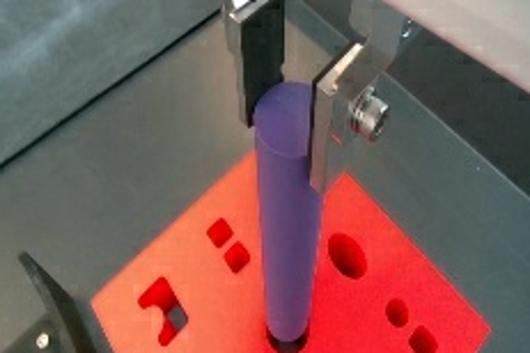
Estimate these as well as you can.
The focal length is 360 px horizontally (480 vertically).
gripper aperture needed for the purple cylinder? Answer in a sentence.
To fit around the purple cylinder, the fingers should spread 2.8 centimeters.
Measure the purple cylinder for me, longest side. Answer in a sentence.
End to end, the purple cylinder spans about 14.4 centimeters.
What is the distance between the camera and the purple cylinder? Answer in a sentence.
The purple cylinder has a depth from the camera of 15.7 centimeters.
